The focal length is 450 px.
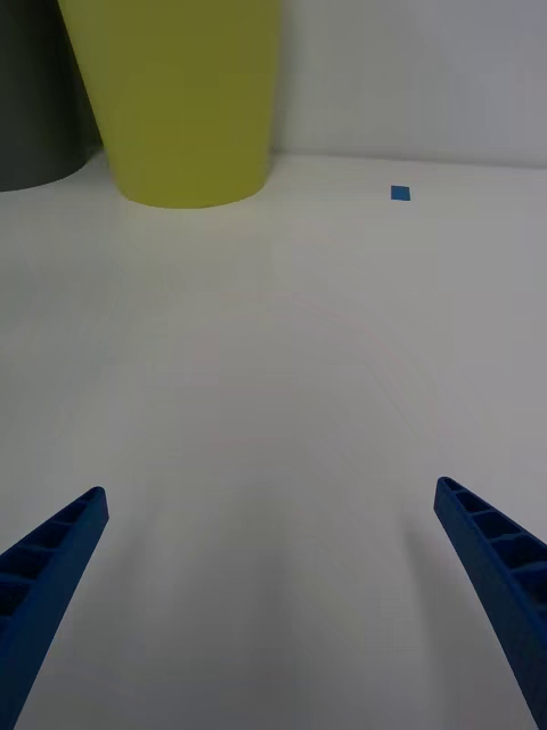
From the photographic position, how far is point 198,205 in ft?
1.398

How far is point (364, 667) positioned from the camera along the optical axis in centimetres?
15.5

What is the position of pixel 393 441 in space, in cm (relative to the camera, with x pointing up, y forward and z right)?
(-3.7, 22.6, 6.3)

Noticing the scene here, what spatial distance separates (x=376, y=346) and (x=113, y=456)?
0.540ft

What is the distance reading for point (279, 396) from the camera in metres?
0.249

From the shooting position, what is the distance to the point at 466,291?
0.319m

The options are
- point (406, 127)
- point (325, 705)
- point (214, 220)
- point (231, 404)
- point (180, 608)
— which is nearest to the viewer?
point (325, 705)

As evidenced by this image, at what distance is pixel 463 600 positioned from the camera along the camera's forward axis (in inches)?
6.72

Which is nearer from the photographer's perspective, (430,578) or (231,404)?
(430,578)

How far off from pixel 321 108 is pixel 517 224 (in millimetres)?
248

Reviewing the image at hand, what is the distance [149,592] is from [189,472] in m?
0.056

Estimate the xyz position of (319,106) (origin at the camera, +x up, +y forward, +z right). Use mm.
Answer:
(289, 491, 56)

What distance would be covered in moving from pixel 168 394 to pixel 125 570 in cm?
9.7

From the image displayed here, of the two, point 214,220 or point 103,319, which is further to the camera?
point 214,220

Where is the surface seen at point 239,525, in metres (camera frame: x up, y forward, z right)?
(-0.069, 0.197, -0.013)

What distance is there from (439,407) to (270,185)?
32.2 cm

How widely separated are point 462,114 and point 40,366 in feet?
1.594

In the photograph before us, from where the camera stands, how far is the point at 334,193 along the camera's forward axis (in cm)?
45.0

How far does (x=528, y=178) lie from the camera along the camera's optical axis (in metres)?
0.477

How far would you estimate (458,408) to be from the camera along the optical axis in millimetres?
239

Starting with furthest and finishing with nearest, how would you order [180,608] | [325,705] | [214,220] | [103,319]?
[214,220]
[103,319]
[180,608]
[325,705]

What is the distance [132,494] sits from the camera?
0.686 feet

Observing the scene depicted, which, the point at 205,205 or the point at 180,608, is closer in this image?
the point at 180,608
